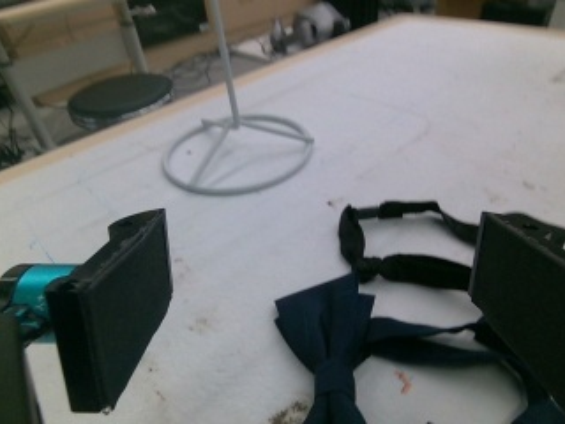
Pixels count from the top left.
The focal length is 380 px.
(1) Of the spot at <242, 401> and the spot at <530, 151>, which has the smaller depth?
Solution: The spot at <242, 401>
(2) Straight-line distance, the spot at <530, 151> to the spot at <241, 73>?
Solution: 2304 mm
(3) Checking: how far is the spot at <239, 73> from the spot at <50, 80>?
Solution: 1114 mm
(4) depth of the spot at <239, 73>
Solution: 2419 mm
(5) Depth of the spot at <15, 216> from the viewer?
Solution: 305 mm
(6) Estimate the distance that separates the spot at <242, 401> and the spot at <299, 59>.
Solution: 512 mm
